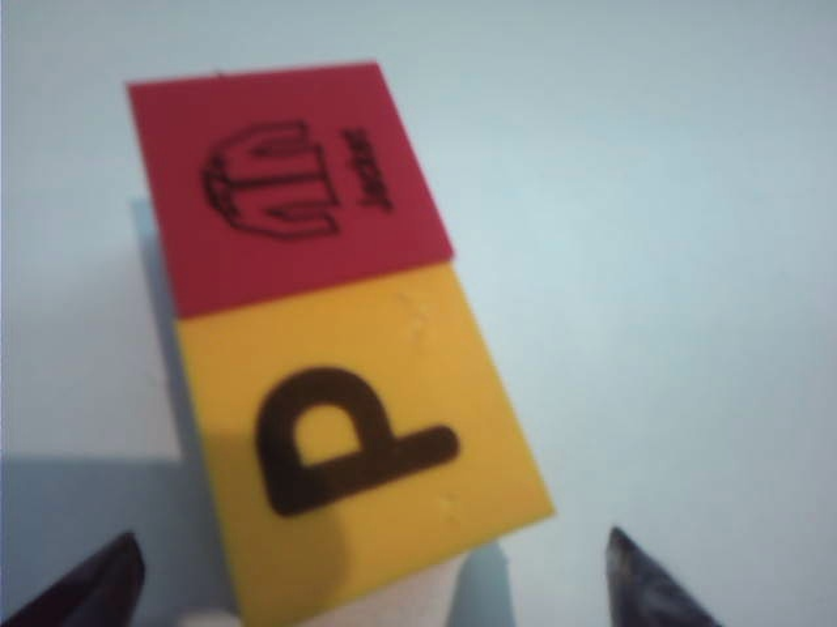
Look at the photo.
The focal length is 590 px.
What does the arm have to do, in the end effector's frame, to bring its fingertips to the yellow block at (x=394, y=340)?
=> right: 3 millimetres, up: 24 millimetres, forward: 26 millimetres
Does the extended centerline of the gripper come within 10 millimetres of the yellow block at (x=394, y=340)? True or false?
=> false
